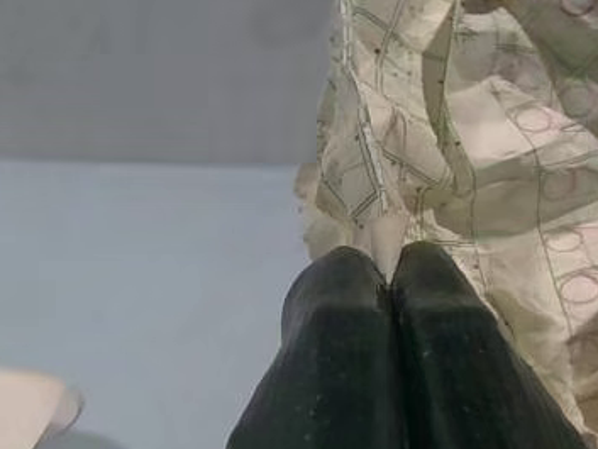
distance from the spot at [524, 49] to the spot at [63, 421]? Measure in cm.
My estimate is 20.0 cm.
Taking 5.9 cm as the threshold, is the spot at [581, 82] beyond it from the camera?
Yes.
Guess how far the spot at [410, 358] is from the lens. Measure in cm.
The spot at [410, 358] sits about 7.0 cm away.
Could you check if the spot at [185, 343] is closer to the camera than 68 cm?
Yes.
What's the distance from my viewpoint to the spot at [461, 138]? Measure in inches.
5.2 in or so.
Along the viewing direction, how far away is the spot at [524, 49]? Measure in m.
0.140 m, roughly.
